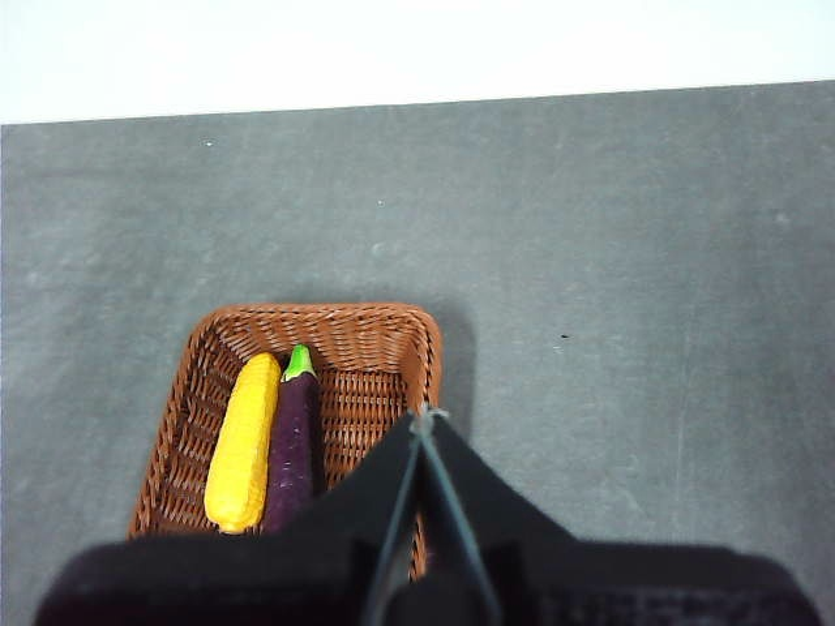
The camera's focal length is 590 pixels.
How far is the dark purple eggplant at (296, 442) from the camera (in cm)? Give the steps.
Physical span ≈ 3.7 cm
Opposite edges: (270, 439), (321, 445)
Span in the image = √((321 - 270)² + (445 - 439)²) = 51 px
Depth = focal length × physical span / span in the image = 590 × 3.7 / 51 = 42.8 cm
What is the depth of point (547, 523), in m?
0.085
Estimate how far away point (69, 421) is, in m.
0.493
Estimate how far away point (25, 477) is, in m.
0.472
